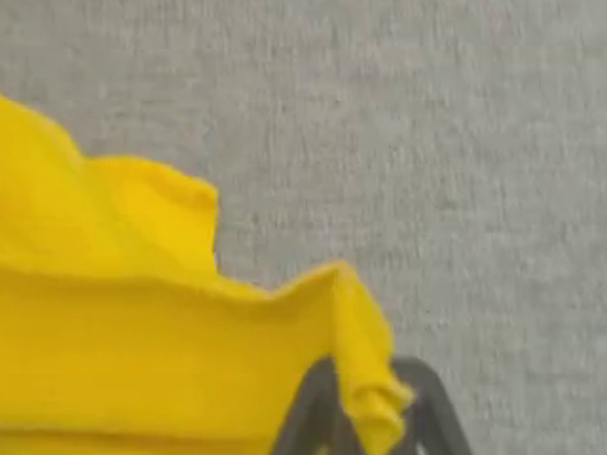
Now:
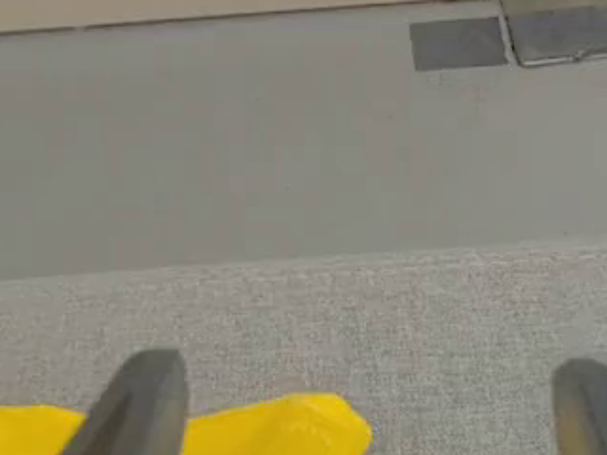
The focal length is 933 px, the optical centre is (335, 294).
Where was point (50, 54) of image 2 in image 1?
out of view
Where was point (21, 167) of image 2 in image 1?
out of view
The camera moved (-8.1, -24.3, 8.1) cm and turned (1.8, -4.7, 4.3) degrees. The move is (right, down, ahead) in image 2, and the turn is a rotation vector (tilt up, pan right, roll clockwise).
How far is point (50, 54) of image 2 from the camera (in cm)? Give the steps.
Match in image 1: out of view, so can't triangulate
Estimated depth ≈ 75.3 cm
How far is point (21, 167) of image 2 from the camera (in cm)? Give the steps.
Match in image 1: out of view, so can't triangulate
Estimated depth ≈ 69.9 cm
